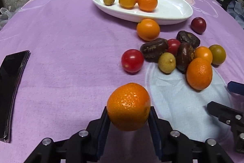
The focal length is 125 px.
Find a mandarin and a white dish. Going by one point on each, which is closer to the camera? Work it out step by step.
Mandarin: pixel (129, 106), depth ~ 9.3 cm
White dish: pixel (171, 10), depth ~ 28.0 cm
Comparison: 9.3 < 28.0
Answer: mandarin
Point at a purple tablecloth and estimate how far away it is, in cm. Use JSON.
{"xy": [59, 67], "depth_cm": 16.0}
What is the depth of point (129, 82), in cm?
15.9
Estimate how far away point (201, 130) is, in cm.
12.9
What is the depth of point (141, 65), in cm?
15.8
